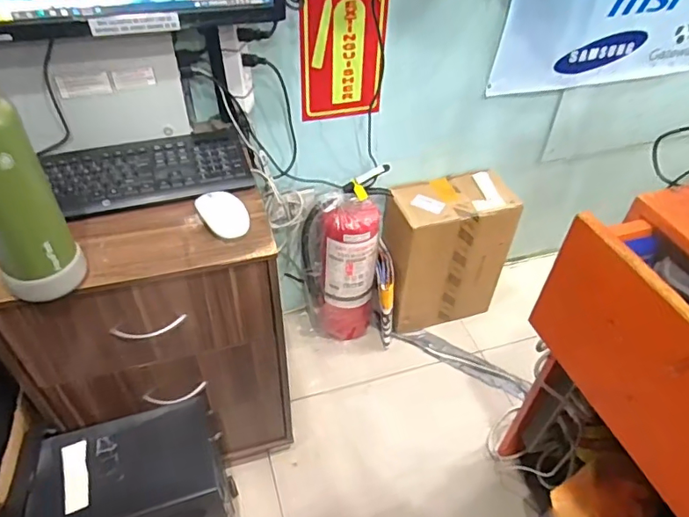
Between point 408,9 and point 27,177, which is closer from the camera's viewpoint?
point 27,177

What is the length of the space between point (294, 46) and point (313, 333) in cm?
73.2

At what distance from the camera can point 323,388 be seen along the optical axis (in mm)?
1374

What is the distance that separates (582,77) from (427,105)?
39.5 centimetres

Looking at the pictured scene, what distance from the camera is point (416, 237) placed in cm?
117.8

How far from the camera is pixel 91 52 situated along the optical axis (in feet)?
2.513

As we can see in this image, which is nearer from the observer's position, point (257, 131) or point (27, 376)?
point (27, 376)

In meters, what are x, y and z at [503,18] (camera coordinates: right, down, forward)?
(0.332, -0.501, 1.070)

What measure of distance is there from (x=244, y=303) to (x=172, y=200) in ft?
0.639

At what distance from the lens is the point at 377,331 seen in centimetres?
138.3

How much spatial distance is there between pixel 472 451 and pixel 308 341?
49.3 centimetres

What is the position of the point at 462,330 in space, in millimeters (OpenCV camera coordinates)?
(329, 199, 1422)

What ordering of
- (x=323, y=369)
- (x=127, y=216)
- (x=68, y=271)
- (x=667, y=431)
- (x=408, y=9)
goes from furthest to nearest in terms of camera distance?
(x=323, y=369) > (x=408, y=9) > (x=127, y=216) > (x=68, y=271) > (x=667, y=431)

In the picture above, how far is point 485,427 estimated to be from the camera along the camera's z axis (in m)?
1.209

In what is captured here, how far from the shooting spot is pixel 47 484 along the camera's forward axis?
77.5cm

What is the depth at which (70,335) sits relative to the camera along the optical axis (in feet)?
2.452

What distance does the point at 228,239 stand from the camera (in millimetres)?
748

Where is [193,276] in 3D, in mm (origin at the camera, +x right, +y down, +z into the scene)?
(-218, 26, 740)

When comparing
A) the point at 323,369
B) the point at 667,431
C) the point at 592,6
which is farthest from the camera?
the point at 323,369

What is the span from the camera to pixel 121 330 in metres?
0.768

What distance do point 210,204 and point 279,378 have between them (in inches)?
14.77

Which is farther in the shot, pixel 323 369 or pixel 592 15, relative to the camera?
pixel 323 369

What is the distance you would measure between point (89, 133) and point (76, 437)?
0.496 m
